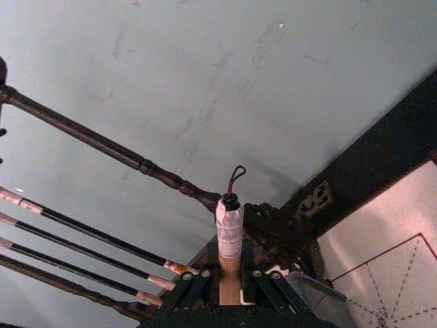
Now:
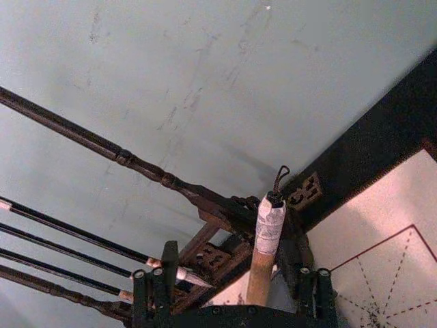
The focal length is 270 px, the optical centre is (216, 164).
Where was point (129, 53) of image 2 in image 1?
[149, 68]
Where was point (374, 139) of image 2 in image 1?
[384, 148]
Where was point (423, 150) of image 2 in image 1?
[431, 162]
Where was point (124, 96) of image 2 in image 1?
[144, 107]
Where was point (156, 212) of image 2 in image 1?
[171, 216]
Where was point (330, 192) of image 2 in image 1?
[341, 199]
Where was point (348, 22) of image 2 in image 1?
[358, 37]
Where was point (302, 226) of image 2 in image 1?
[313, 232]
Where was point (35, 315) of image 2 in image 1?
[53, 313]
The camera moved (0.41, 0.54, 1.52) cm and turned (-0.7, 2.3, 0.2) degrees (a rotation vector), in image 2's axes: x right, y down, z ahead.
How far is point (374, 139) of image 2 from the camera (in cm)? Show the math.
Same point in image 1: (384, 148)
Lens distortion: small
With the camera's turn undone = (384, 148) rotated by (0.7, -2.3, -0.2) degrees = (369, 145)
Disparity in y = 145 - 139 = 6 px, too small to triangulate
Estimated depth ≈ 26.9 cm
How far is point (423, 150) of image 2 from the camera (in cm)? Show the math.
Same point in image 1: (431, 162)
Lens distortion: small
With the camera's turn undone = (431, 162) rotated by (0.7, -2.3, -0.2) degrees = (414, 158)
Disparity in x = 414 - 423 = -9 px, too small to triangulate
Estimated depth ≈ 21.2 cm
